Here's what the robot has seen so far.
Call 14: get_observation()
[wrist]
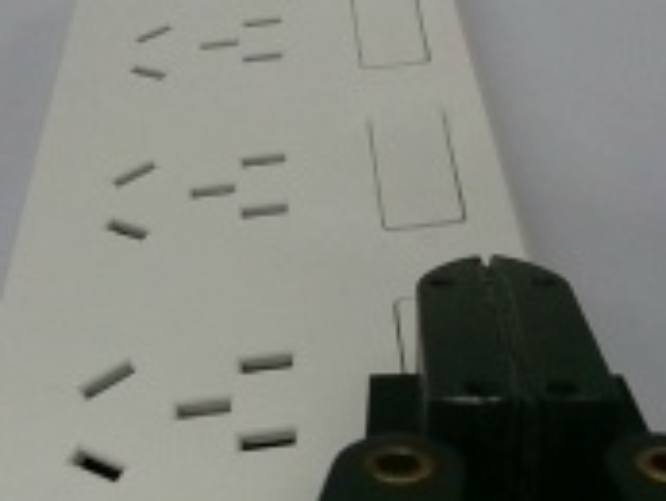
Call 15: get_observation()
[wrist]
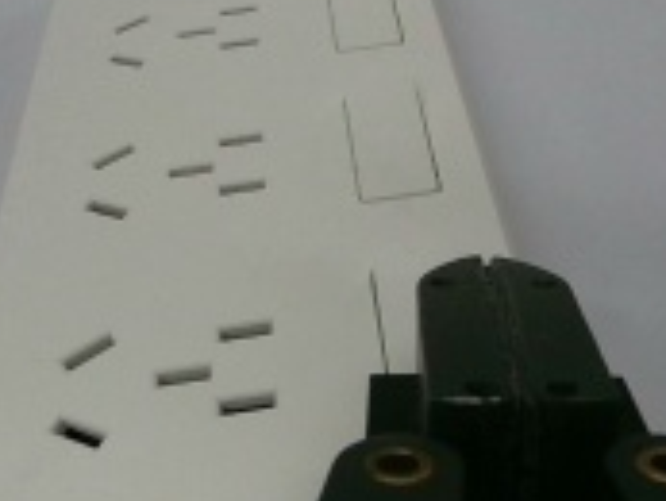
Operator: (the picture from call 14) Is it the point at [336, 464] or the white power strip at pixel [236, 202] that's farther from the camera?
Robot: The more distant is the white power strip at pixel [236, 202].
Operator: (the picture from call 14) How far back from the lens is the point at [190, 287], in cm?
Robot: 13.5 centimetres from the camera.
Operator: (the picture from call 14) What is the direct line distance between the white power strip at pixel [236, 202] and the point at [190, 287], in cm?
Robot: It comes to 1.9 centimetres.
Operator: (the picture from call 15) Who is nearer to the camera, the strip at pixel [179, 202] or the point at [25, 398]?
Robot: The point at [25, 398], I think.
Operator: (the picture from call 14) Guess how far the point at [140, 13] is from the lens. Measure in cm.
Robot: The camera is 19.1 centimetres from the point at [140, 13].
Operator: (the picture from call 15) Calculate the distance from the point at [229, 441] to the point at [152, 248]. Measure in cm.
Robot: About 4.0 centimetres, straight-line.
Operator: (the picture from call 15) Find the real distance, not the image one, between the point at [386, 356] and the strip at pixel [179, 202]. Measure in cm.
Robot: Just about 5.1 centimetres.
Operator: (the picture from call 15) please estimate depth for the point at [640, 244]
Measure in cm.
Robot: That's 15.7 centimetres.
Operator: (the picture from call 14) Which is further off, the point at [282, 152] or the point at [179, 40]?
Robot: The point at [179, 40], it's more distant.
